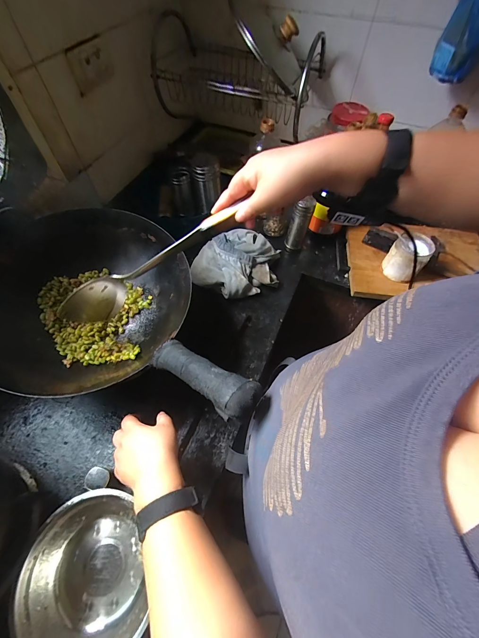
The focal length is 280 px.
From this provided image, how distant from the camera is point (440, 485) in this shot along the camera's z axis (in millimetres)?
123

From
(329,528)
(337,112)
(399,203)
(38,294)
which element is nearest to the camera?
(329,528)

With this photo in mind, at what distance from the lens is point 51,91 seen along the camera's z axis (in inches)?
22.34

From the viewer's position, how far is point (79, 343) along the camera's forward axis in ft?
1.733

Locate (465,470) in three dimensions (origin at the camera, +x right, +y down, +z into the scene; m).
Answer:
(0.103, 0.070, 0.128)

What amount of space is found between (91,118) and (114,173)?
0.444 feet

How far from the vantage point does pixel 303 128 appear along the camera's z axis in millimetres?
976

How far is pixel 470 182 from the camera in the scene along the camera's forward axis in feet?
0.935

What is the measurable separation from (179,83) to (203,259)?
19.54 inches

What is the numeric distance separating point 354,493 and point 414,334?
0.336 feet

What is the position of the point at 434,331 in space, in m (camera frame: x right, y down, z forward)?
(0.119, 0.008, 0.170)

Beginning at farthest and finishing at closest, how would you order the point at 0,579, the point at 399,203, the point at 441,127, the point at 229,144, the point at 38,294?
the point at 229,144
the point at 441,127
the point at 38,294
the point at 0,579
the point at 399,203

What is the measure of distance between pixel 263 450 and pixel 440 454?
0.207 metres

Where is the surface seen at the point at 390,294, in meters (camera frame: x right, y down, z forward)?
(0.377, -0.062, 0.695)

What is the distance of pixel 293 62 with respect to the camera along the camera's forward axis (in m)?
0.708

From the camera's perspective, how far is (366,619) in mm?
110

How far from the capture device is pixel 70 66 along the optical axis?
0.586 metres

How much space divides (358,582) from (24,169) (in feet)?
2.556

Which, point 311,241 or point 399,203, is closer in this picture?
point 399,203

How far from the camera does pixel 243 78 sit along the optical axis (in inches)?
33.59

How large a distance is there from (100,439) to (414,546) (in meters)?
0.541

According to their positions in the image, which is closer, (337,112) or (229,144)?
(337,112)
